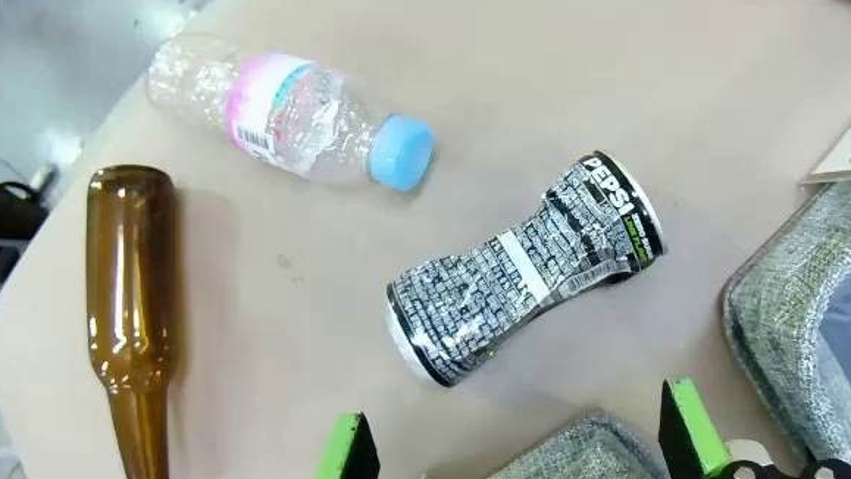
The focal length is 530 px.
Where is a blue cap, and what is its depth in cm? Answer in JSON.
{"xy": [401, 153], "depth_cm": 22.1}
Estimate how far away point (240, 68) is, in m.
0.240
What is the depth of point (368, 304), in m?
0.255
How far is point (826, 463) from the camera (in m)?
0.089
